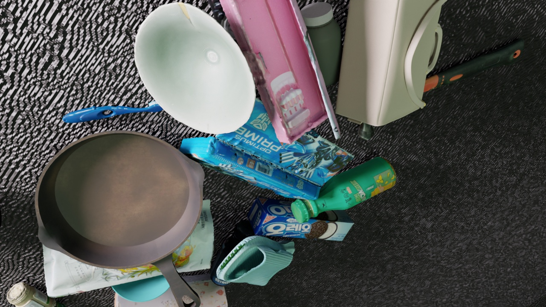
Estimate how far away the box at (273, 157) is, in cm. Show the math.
Opposite edges: (180, 149), (353, 157)
Real size ≈ 27.7 cm
Apparent size = √((353 - 180)² + (157 - 149)²) = 173 px
Focal length ≈ 390 px
Depth = focal length · real size / apparent size = 390 · 27.7 / 173 = 62.4 cm
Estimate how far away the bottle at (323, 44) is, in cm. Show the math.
Opposite edges: (311, 3), (337, 81)
Real size ≈ 11.6 cm
Apparent size = √((337 - 311)² + (81 - 3)²) = 82 px
Depth = focal length · real size / apparent size = 390 · 11.6 / 82 = 55.2 cm
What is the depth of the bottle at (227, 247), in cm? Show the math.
Opposite edges: (248, 221), (215, 284)
Real size ≈ 14.5 cm
Apparent size = √((248 - 215)² + (284 - 221)²) = 71 px
Depth = focal length · real size / apparent size = 390 · 14.5 / 71 = 79.6 cm
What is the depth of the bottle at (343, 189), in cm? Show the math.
Opposite edges: (294, 216), (392, 167)
Real size ≈ 21.3 cm
Apparent size = √((392 - 294)² + (216 - 167)²) = 110 px
Depth = focal length · real size / apparent size = 390 · 21.3 / 110 = 75.5 cm
